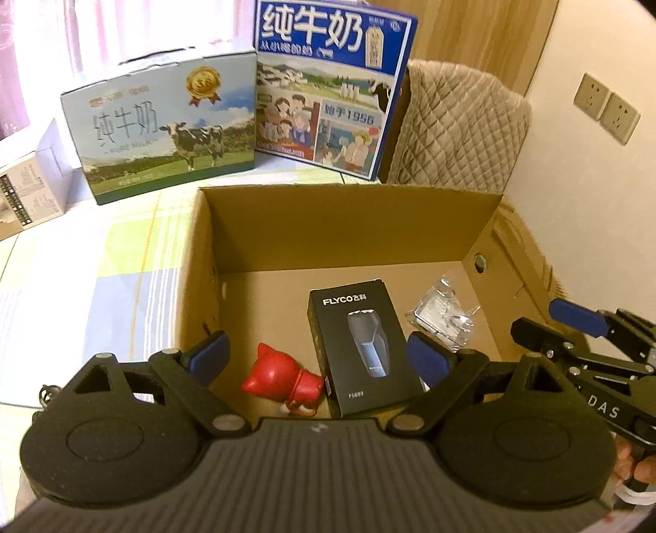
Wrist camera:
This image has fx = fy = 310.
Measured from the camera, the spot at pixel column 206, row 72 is 32.2 cm away.
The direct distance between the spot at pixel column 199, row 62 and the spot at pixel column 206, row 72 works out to 1.9 cm.
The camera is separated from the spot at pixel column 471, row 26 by 42.4 cm.
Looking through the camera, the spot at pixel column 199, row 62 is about 30.7 cm away.
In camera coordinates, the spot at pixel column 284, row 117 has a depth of 45.2 cm.
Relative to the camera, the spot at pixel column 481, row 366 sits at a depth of 8.4 cm.
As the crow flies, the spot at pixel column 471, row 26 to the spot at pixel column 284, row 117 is 43.9 cm.
